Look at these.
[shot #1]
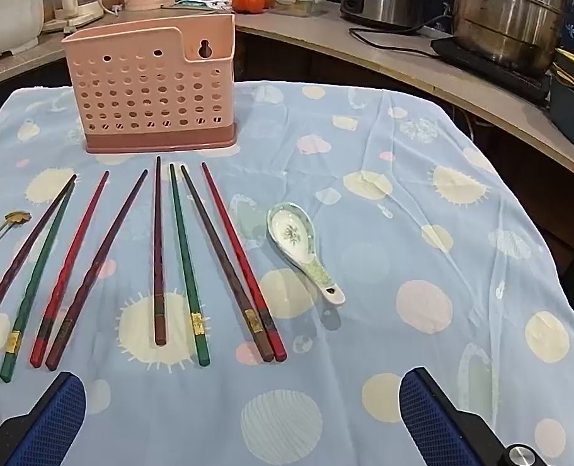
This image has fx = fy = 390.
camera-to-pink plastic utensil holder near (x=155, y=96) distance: 39 cm.
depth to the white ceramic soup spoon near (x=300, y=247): 32 cm.
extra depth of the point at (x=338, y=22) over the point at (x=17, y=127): 52 cm.
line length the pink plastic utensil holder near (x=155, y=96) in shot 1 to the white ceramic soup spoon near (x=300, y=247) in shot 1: 23 cm.
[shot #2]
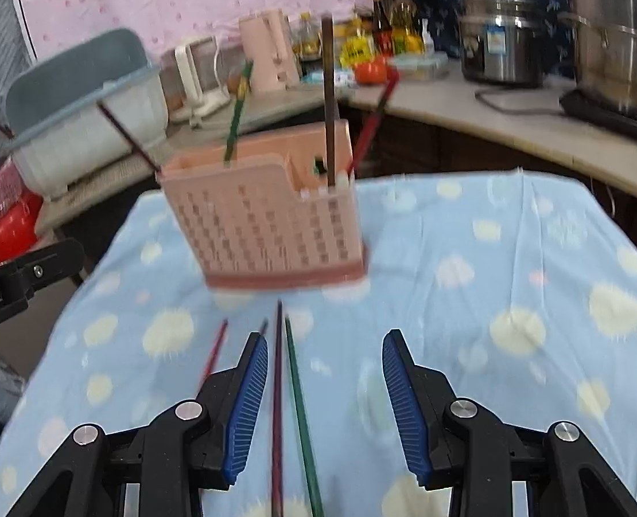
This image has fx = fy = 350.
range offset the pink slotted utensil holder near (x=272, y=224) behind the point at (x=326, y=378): 5 cm.
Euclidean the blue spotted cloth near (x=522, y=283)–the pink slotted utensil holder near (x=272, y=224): 25 cm.
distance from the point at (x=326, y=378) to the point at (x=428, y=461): 22 cm.
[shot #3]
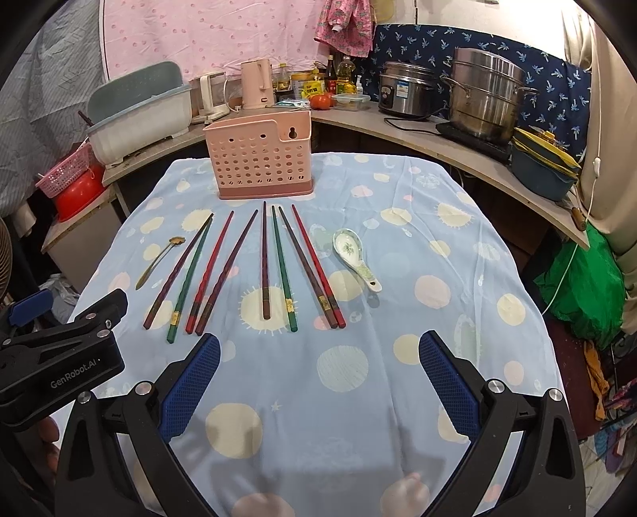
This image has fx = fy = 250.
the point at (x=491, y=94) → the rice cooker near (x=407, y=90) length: 39 cm.
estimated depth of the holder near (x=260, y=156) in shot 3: 38 cm.
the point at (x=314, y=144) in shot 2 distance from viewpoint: 33 cm.
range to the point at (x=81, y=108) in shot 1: 40 cm.
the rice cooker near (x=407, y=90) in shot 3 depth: 78 cm.
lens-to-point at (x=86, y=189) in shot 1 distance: 37 cm.
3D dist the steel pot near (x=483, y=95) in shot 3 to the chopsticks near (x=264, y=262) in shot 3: 81 cm.
